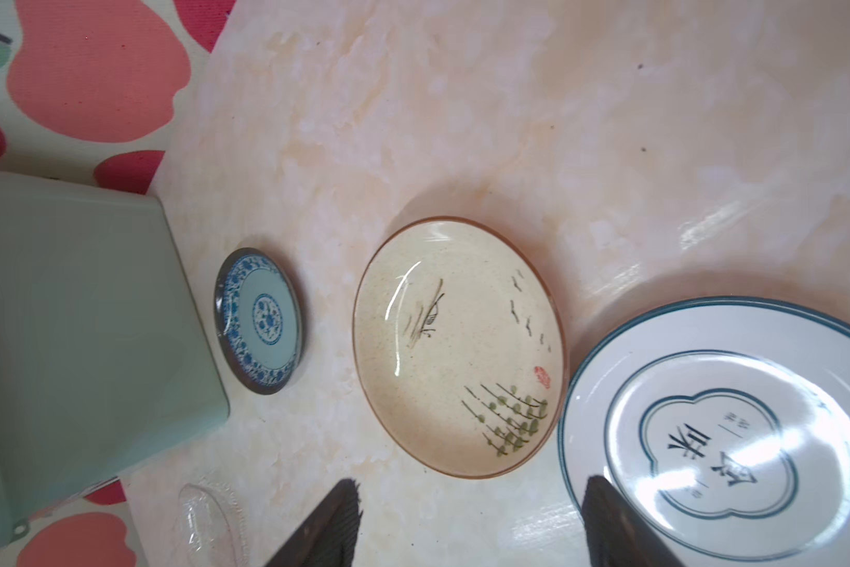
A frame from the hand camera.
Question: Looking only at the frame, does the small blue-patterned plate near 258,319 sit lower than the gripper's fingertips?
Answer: No.

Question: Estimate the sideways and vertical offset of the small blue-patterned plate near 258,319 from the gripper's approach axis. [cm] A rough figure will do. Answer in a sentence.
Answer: It's 24 cm left and 11 cm down in the gripper's frame.

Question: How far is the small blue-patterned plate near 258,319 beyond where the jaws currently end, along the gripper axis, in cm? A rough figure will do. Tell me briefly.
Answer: Around 29 cm to go.

